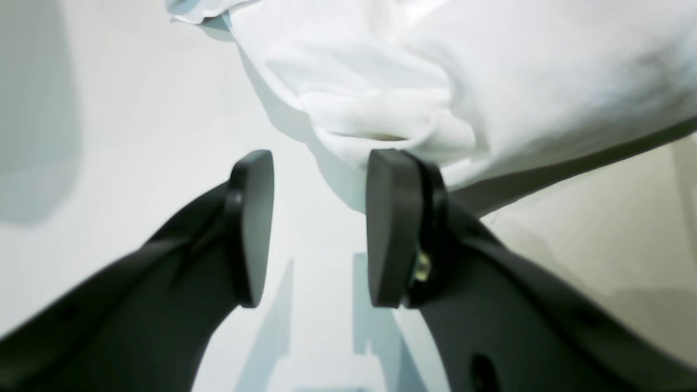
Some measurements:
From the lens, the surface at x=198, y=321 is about 8.0 cm away.
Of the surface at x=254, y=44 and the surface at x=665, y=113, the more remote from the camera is the surface at x=254, y=44.
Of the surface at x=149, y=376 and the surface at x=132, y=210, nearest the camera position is the surface at x=149, y=376.
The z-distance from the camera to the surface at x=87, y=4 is 26.4 cm.
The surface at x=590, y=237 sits 16.9 cm from the camera.
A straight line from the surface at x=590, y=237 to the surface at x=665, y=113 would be 6.1 cm long.
